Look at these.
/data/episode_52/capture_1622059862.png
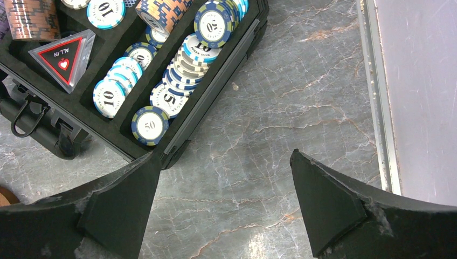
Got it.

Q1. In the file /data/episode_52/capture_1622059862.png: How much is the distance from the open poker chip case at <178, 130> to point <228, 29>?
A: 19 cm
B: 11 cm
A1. B: 11 cm

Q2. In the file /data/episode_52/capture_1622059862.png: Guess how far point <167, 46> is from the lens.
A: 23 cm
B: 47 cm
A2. A: 23 cm

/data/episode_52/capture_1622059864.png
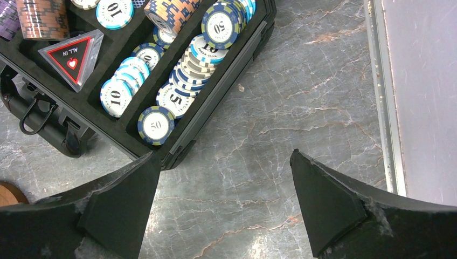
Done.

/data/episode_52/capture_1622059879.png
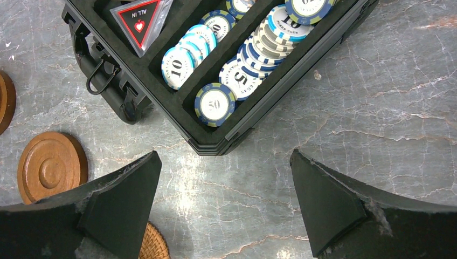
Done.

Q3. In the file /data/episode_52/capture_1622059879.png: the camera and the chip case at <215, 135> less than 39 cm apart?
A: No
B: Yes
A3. B: Yes

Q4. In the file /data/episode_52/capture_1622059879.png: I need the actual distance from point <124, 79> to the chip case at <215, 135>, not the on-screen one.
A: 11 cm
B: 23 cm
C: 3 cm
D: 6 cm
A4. A: 11 cm

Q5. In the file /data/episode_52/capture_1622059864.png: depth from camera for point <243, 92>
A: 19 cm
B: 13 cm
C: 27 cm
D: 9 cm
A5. C: 27 cm

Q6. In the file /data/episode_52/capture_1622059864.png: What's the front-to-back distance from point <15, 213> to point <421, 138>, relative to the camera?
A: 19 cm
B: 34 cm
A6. A: 19 cm

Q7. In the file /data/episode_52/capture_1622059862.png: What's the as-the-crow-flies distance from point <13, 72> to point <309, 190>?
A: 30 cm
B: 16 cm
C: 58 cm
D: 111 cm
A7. A: 30 cm

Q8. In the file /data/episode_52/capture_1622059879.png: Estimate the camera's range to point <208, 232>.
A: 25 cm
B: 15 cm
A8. A: 25 cm

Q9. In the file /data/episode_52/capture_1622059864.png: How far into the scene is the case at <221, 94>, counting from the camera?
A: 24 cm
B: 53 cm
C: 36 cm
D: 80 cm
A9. A: 24 cm

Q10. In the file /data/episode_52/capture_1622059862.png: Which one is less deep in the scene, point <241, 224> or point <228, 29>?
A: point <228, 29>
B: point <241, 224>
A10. A: point <228, 29>

